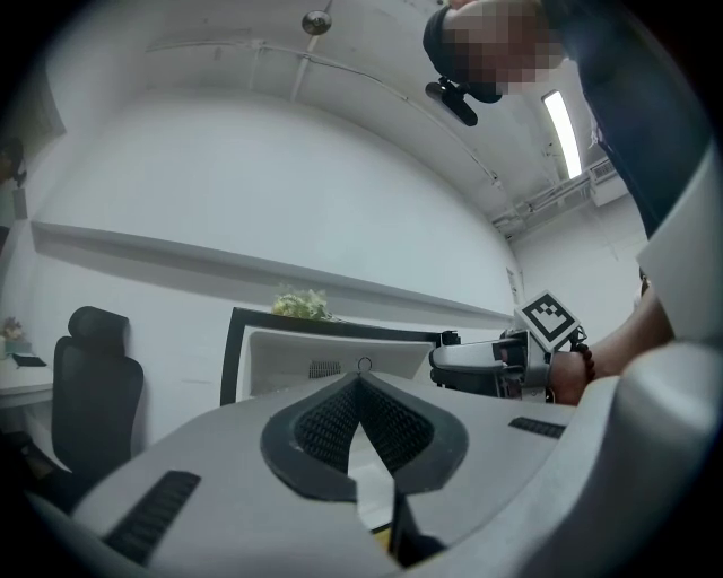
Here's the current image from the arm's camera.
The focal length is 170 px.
The estimated depth of the spot at [249, 222] from the camera is 612 millimeters.
Seen from the camera, the spot at [320, 218] lies further off than the spot at [417, 420] by about 714 millimeters.
Along the camera's viewing axis, the spot at [467, 180] is 1697 millimeters out.
The spot at [340, 175] has a depth from the camera of 932 millimeters.
In this photo, of the spot at [486, 286] and the spot at [503, 183], the one closer to the camera is the spot at [486, 286].
